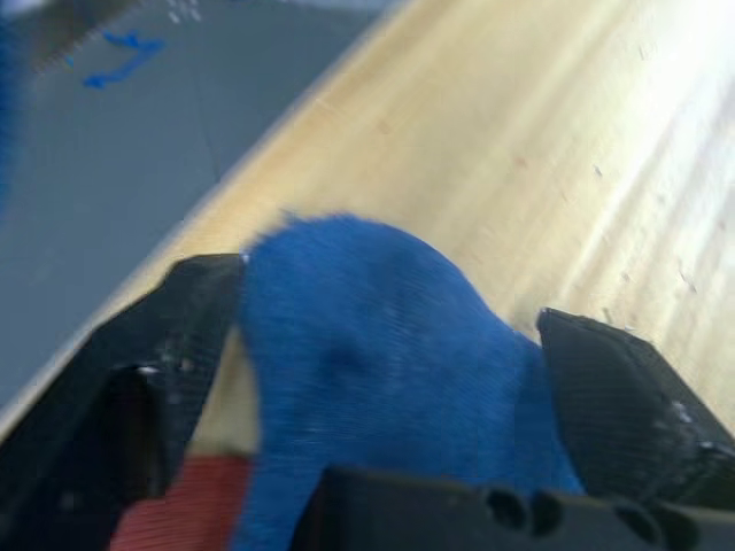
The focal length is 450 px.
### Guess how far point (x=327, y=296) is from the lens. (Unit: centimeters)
10.3 centimeters

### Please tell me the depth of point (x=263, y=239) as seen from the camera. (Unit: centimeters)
11.2 centimeters

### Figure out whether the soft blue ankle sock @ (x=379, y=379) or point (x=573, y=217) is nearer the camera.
the soft blue ankle sock @ (x=379, y=379)

